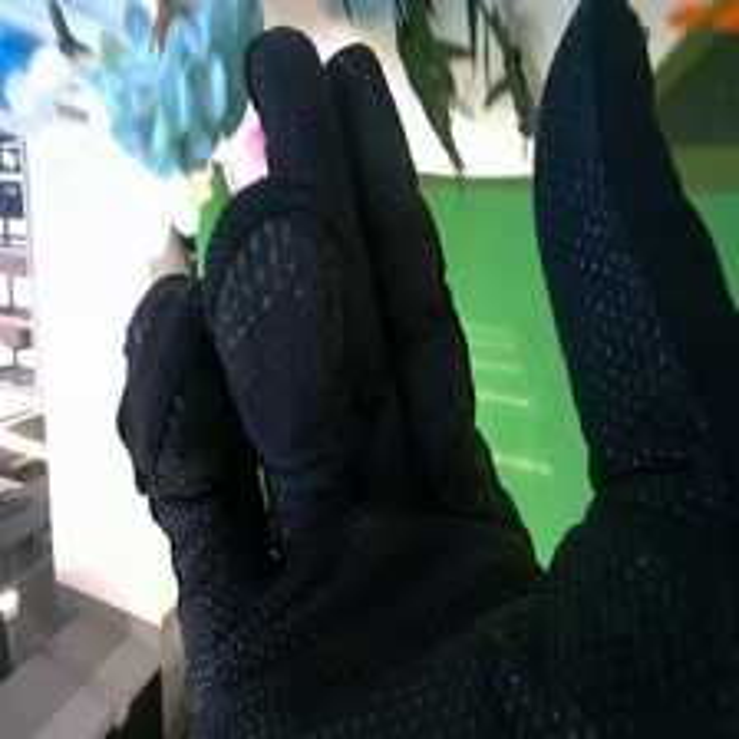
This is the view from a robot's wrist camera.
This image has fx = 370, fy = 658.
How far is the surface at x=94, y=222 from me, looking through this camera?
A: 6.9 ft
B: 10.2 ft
A
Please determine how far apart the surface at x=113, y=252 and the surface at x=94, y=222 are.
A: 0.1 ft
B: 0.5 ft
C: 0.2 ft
B
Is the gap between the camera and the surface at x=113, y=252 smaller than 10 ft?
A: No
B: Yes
B
